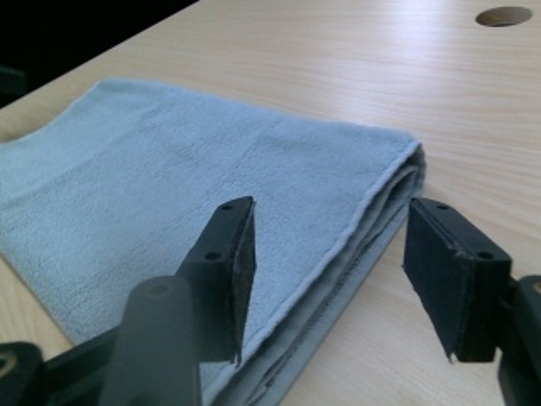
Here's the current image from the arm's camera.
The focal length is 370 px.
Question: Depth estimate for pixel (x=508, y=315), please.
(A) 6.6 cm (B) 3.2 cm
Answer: A

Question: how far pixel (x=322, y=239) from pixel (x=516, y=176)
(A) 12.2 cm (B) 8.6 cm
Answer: A

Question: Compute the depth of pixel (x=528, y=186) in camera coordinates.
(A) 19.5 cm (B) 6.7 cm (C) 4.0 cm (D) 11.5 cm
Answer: A

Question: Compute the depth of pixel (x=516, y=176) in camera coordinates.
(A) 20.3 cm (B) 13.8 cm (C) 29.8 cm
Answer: A

